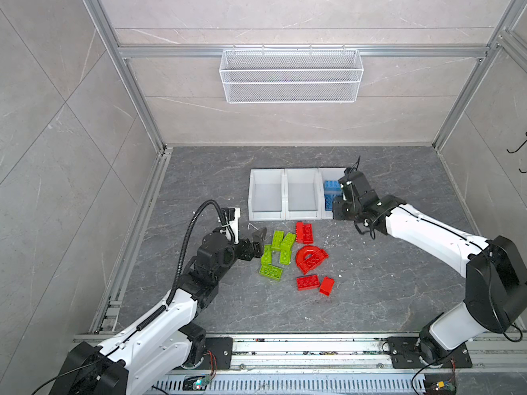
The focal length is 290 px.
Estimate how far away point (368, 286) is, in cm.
86.5
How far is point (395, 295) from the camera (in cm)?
84.8
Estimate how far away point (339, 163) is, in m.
1.179
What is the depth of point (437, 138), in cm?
124.6
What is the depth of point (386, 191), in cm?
108.3
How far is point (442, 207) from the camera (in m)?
1.049
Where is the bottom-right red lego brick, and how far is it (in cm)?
(327, 286), 86.3 cm
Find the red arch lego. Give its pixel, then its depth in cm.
(309, 258), 89.4 cm
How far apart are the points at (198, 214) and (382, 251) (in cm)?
61.5
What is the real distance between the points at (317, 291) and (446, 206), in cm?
57.0
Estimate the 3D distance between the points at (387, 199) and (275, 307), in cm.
45.0
